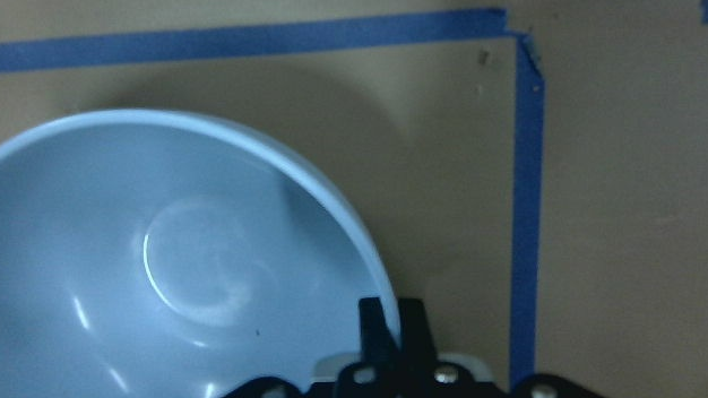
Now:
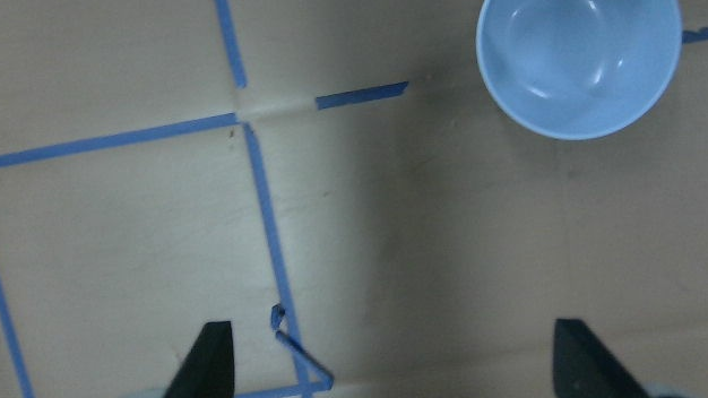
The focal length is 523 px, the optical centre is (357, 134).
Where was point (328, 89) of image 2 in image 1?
out of view
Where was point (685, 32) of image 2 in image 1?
out of view
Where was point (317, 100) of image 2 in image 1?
out of view
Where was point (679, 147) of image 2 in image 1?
out of view
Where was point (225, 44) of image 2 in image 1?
out of view
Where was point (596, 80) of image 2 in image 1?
out of view
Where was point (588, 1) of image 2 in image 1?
out of view
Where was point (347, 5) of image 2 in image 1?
out of view
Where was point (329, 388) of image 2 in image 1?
out of view
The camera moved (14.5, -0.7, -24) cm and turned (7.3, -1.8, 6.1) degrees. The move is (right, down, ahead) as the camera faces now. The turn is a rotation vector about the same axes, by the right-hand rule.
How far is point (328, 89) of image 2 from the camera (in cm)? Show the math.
In image 1: out of view, so can't triangulate
Depth by eye ≈ 40.9 cm
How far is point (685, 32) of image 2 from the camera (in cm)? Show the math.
In image 1: out of view, so can't triangulate
Depth by eye ≈ 40.1 cm
